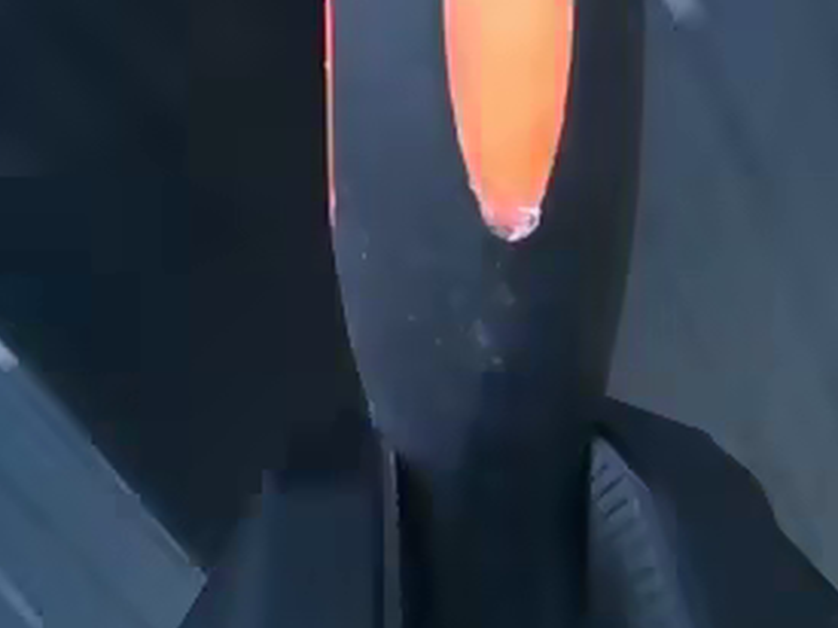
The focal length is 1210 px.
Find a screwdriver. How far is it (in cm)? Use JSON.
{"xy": [486, 50], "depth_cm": 7.9}
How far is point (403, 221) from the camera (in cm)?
8.2
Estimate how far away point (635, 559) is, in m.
0.075
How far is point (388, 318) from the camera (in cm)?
8.4
